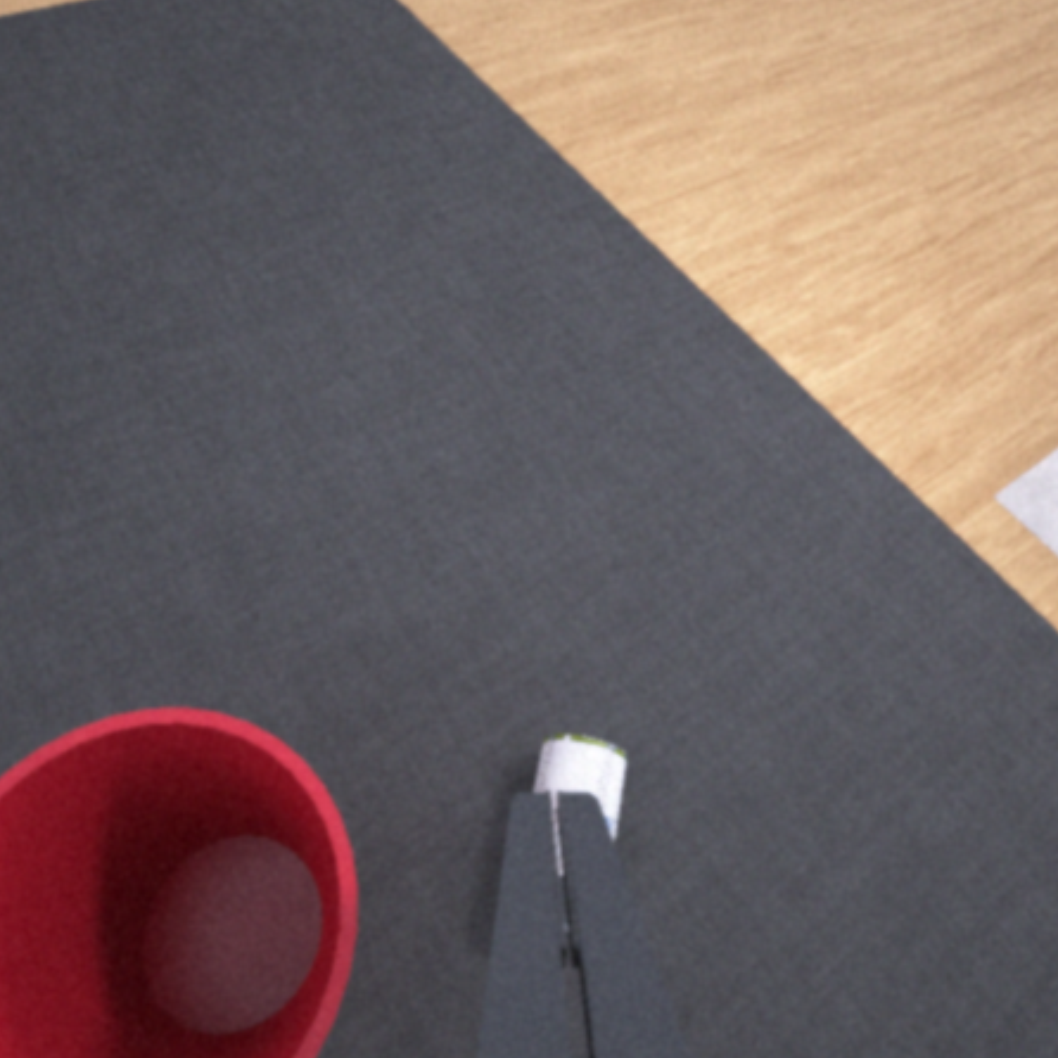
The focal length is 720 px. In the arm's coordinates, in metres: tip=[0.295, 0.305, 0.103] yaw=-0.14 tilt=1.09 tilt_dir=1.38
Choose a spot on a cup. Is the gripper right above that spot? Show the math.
Cup: at (126, 926)
Going straight down, the gripper lands at: (480, 864)
Gap right in the picture ≈ -0.096 m
Gap up in the picture ≈ -0.015 m
Picture right, in the arm's axes = (cos(yaw), sin(yaw)) = (cos(-0.14), sin(-0.14)) = (0.990, -0.140)
Picture up, in the arm's axes = (-sin(yaw), cos(yaw)) = (0.140, 0.990)
Move = gap right · picture right + gap up · picture up = -0.096 · (0.990, -0.140) + (-0.015) · (0.140, 0.990) = (-0.097, -0.001) m
New position = tip + move = (0.295, 0.305) + (-0.097, -0.001) = (0.198, 0.304) m
Length of the move = √((-0.097)² + (-0.001)²) = 0.097 m
Lined up (within 0.02 m)? 0.097 ≥ 0.02, so no
